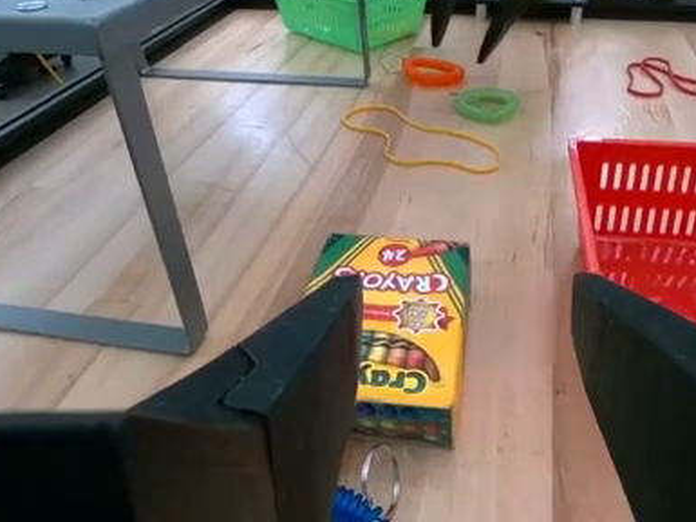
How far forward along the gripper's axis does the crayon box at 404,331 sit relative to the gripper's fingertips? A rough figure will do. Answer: roughly 11 centimeters
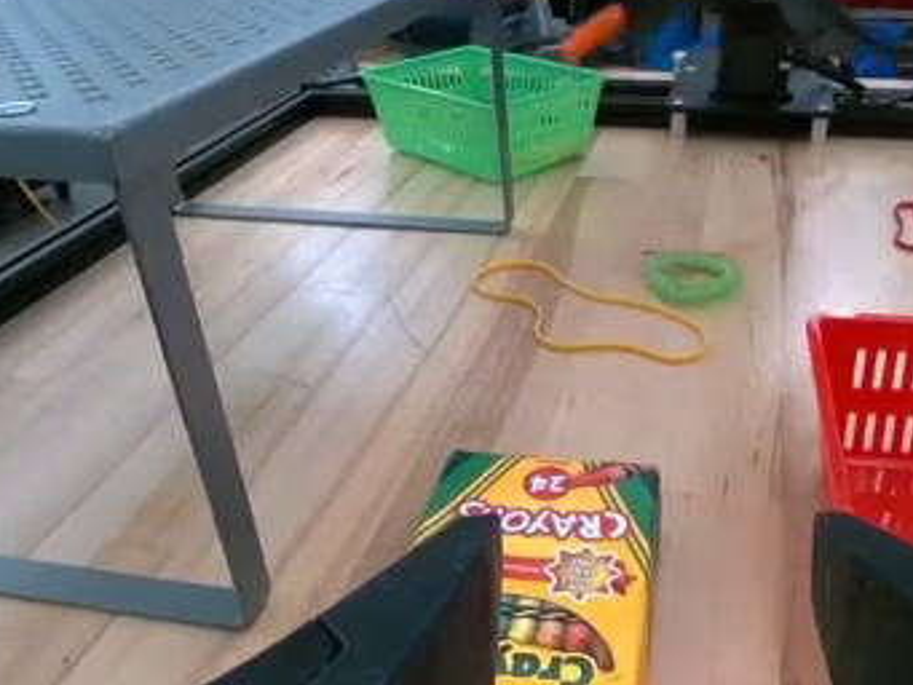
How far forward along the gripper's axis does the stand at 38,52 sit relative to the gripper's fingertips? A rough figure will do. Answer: roughly 17 centimeters
